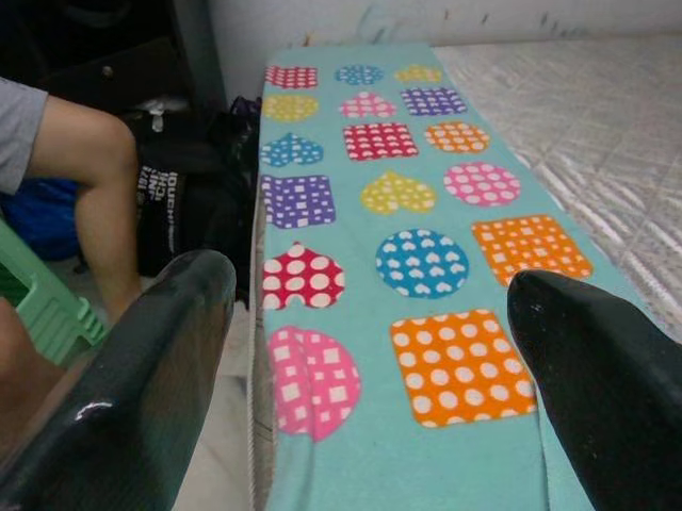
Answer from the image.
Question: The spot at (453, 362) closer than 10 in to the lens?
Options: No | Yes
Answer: No

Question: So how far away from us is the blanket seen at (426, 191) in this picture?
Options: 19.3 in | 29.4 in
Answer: 29.4 in

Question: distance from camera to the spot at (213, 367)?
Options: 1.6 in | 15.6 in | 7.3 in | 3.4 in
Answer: 3.4 in

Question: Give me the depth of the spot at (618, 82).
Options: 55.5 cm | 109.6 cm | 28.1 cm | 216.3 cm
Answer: 109.6 cm

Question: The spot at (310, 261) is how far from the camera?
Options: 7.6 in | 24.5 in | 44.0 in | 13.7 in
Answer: 24.5 in

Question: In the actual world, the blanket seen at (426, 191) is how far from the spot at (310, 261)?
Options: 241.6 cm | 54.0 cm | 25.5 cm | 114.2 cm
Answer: 25.5 cm

